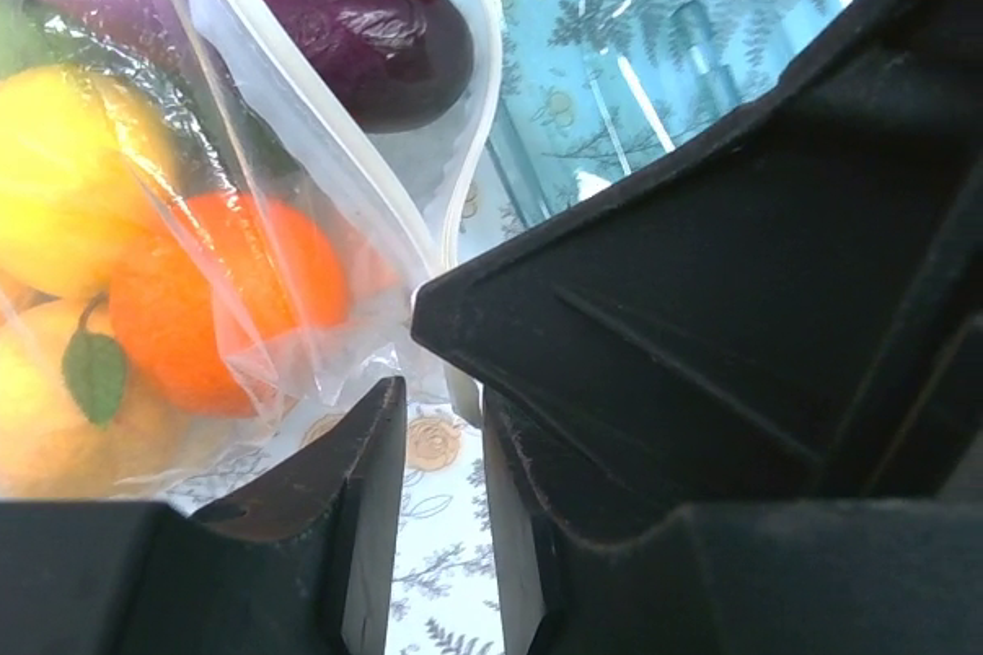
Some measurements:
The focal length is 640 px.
**Question:** To carry the eggplant at pixel x=387, y=41 over to the orange citrus at pixel x=206, y=294, should the arm head toward the left side of the frame?
**Answer:** yes

**Question:** Wedging a spacer between the eggplant at pixel x=387, y=41 and the orange citrus at pixel x=206, y=294, should it be placed just left or right of the orange citrus at pixel x=206, y=294 in the image?
**Answer:** right

